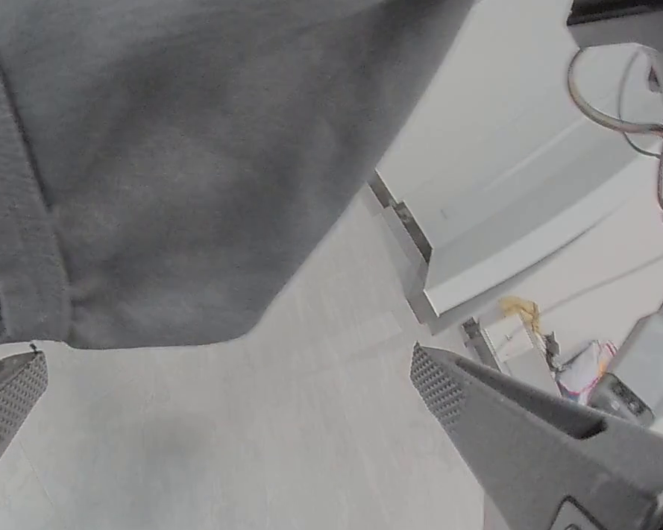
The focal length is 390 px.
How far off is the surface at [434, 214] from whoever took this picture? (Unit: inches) 106.5in.
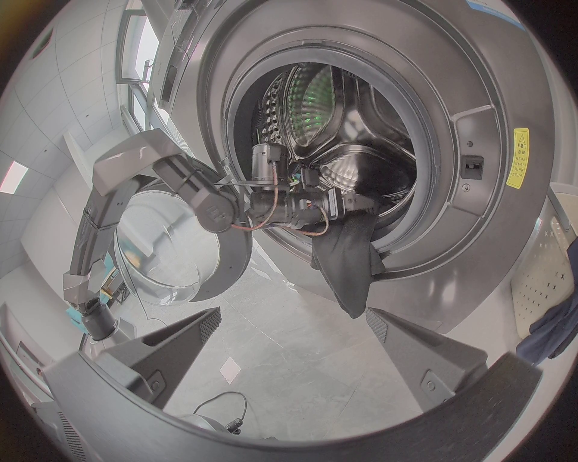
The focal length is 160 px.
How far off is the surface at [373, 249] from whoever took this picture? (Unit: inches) 9.1in.
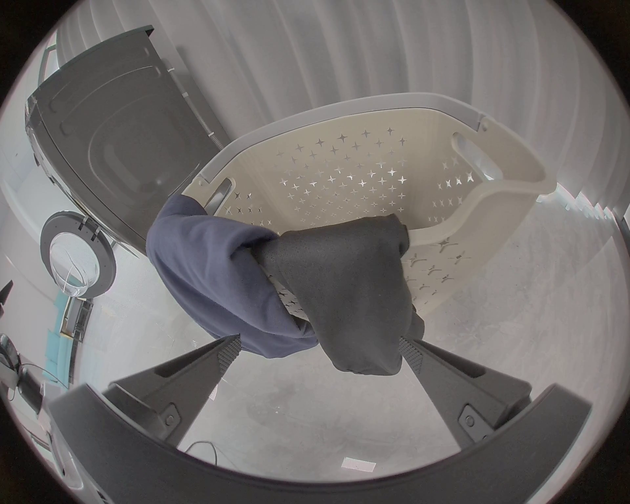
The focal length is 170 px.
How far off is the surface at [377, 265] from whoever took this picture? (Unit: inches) 3.8in.
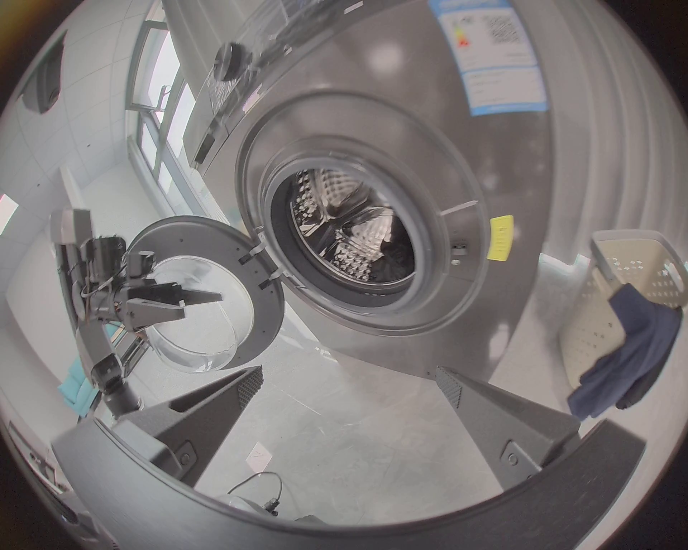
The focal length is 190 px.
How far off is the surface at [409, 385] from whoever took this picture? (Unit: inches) 20.0in.
